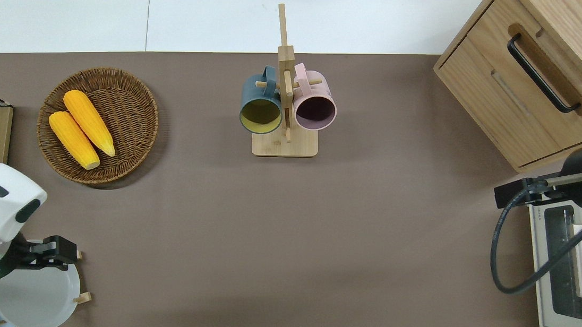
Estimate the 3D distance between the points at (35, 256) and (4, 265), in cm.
5.0
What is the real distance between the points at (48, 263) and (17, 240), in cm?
8.0
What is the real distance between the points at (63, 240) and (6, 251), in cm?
8.1
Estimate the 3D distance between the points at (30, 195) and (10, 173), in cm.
3.6
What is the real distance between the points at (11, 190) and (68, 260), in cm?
14.3
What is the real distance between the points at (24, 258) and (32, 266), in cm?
2.3
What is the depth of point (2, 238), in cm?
39.2
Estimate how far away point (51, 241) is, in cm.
48.2
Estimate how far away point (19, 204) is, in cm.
40.1
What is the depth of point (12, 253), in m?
0.430
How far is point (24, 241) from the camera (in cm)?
46.0
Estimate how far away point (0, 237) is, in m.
0.387
